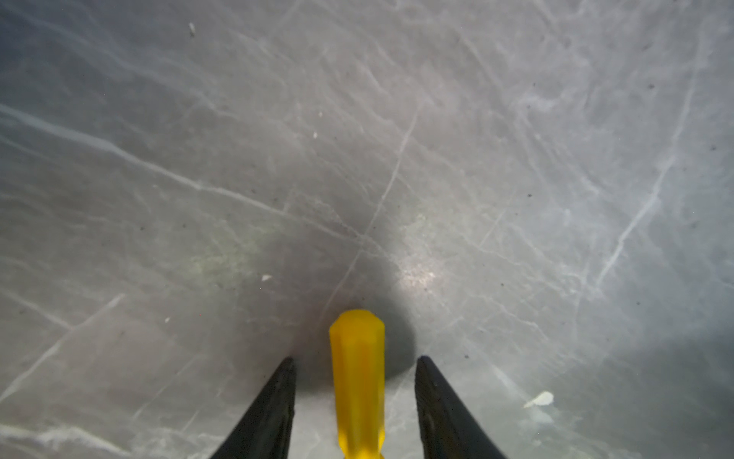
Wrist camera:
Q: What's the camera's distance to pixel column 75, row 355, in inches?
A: 3.4 inches
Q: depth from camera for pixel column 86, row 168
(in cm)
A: 7.5 centimeters
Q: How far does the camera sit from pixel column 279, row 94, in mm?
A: 76 millimeters
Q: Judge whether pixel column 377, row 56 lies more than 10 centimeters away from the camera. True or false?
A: false
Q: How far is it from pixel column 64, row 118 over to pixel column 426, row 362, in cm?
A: 12.9 centimeters
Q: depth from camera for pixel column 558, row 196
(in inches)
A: 3.6 inches
